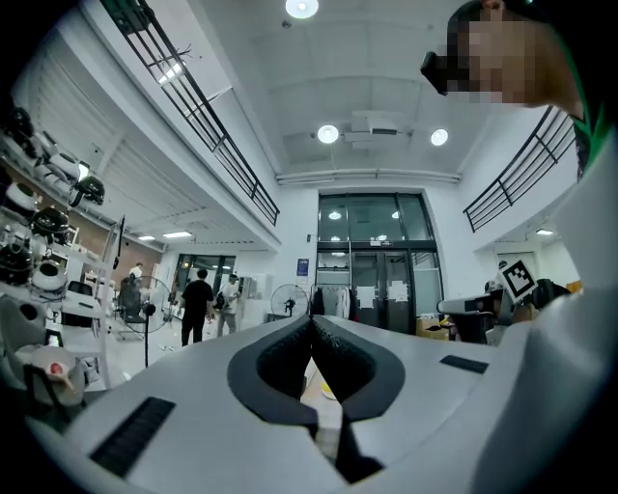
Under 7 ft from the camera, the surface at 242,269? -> no
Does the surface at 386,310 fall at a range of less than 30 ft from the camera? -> yes
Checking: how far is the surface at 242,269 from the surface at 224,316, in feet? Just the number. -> 5.3
